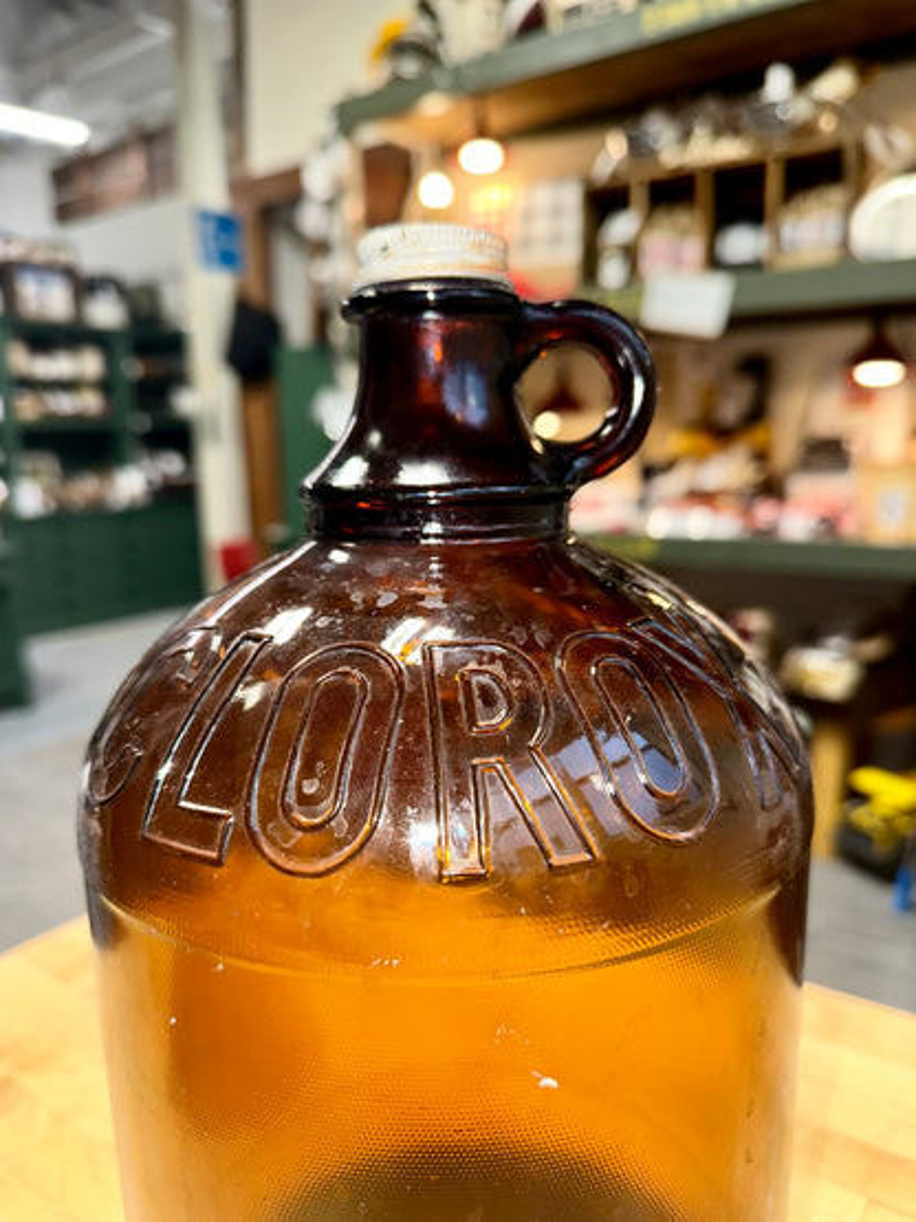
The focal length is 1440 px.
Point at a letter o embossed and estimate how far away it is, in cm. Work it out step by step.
Position in the image: (324, 758)
Opposite edges: (289, 873), (362, 646)
Span in pixels = √((362 - 289)² + (873 - 646)²) = 238 px
True span ≈ 5.6 cm
Distance from the camera = focal length · true span / span in pixels = 1440 · 5.6 / 238 = 33.9 cm
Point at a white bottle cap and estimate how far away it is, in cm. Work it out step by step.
Position in the image: (430, 254)
Opposite edges: (357, 254), (507, 254)
Span in pixels = 507 - 357 = 150 px
True span ≈ 3.6 cm
Distance from the camera = focal length · true span / span in pixels = 1440 · 3.6 / 150 = 34.6 cm
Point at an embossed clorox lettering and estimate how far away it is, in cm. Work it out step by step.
Position in the image: (470, 738)
Opposite edges: (93, 758), (793, 732)
Span in pixels = √((793 - 93)² + (758 - 732)²) = 700 px
True span ≈ 16.5 cm
Distance from the camera = focal length · true span / span in pixels = 1440 · 16.5 / 700 = 33.9 cm
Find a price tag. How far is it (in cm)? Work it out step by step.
Position in the image: (688, 304)
Opposite edges: (639, 309), (732, 298)
Span in pixels = √((732 - 639)² + (309 - 298)²) = 94 px
True span ≈ 7.2 cm
Distance from the camera = focal length · true span / span in pixels = 1440 · 7.2 / 94 = 110.3 cm
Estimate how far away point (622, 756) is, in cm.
33.7
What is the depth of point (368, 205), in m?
1.52
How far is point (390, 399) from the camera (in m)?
0.35
